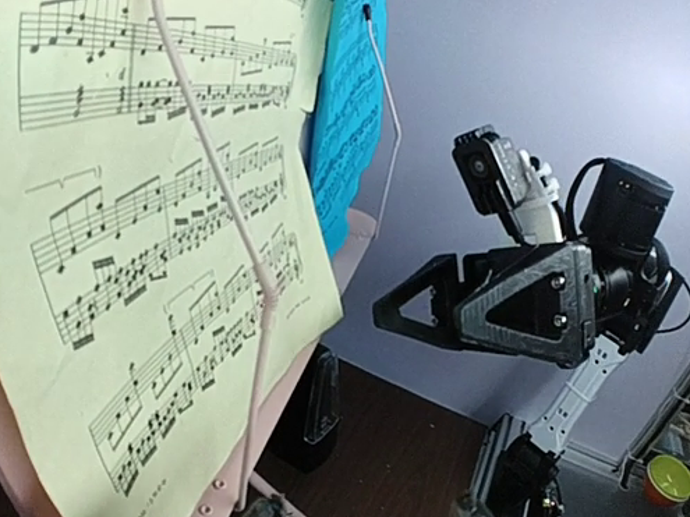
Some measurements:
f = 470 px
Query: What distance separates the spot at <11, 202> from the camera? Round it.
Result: 3 inches.
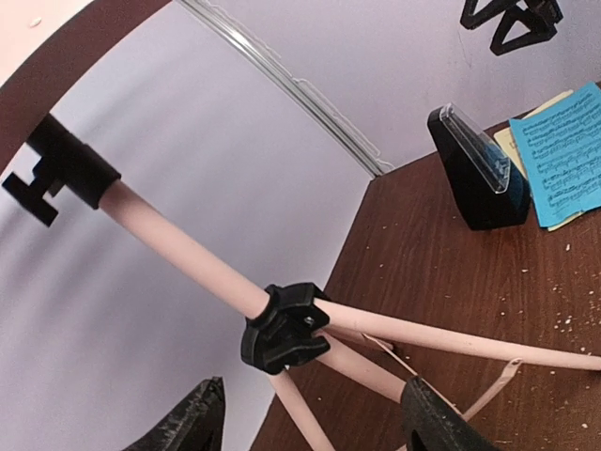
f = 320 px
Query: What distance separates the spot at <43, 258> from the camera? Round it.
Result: 16 inches.
